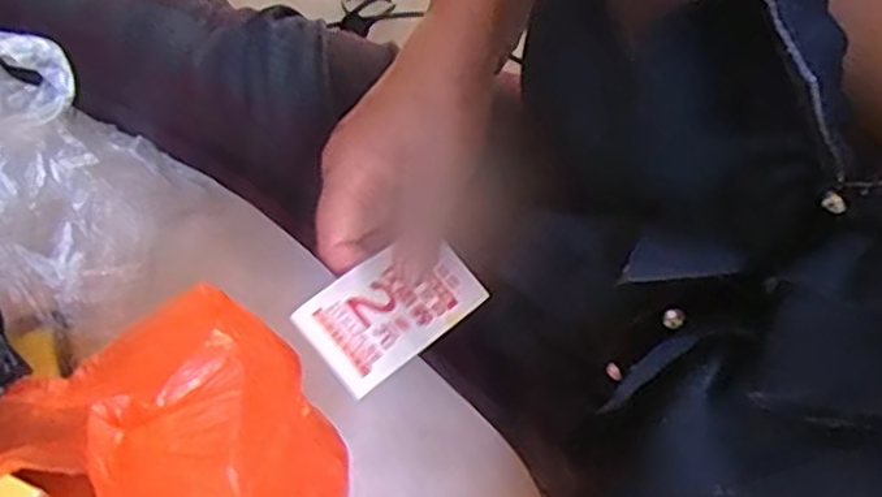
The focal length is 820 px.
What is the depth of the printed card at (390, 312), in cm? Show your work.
Opposite edges: (322, 358), (457, 254)
True size ≈ 8.0 cm
Apparent size = √((457 - 322)² + (358 - 254)²) = 170 px
Depth = focal length · true size / apparent size = 820 · 8.0 / 170 = 38.6 cm
